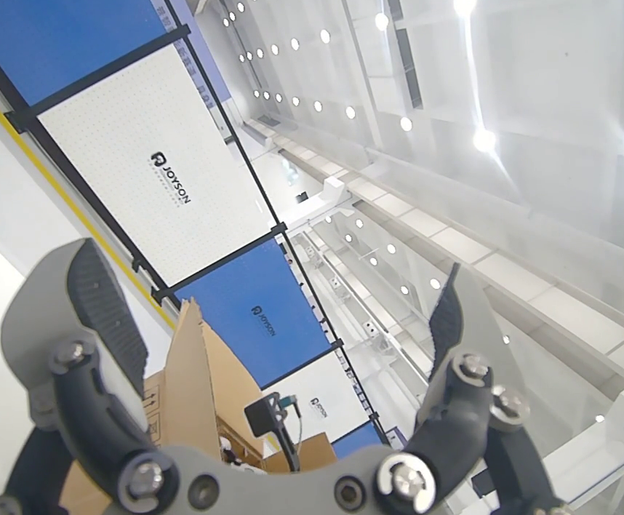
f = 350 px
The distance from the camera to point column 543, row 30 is 5.36m.
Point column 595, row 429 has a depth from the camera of 6.82m.
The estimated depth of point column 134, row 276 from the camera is 2.47m.
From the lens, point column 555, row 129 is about 6.23m away.
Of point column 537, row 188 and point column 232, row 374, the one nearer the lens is point column 232, row 374.
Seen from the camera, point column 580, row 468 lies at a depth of 6.41m.
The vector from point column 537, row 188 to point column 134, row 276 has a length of 7.66m.
